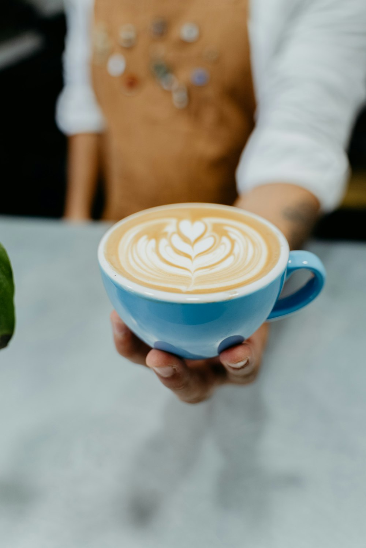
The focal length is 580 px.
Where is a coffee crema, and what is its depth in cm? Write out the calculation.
Pixel: (193, 248)
Edges: (105, 248), (280, 248)
Size in the image = 280 - 105 = 175 px
Actual size ~ 11.0 cm
Distance from the camera = focal length * actual size / size in the image = 580 * 11.0 / 175 = 36.5 cm
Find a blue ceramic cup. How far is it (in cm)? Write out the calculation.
Pixel: (210, 309)
Edges: (121, 318), (321, 288)
Size in the image = sqrt((321 - 121)**2 + (318 - 288)**2) = 202 px
Actual size ~ 11.6 cm
Distance from the camera = focal length * actual size / size in the image = 580 * 11.6 / 202 = 33.3 cm
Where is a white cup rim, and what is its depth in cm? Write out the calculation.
Pixel: (203, 296)
Edges: (101, 266), (287, 261)
Size in the image = sqrt((287 - 101)**2 + (266 - 261)**2) = 186 px
Actual size ~ 10.3 cm
Distance from the camera = focal length * actual size / size in the image = 580 * 10.3 / 186 = 32.1 cm
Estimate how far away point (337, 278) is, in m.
0.538
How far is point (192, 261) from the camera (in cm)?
36.3
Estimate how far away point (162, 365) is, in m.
0.353
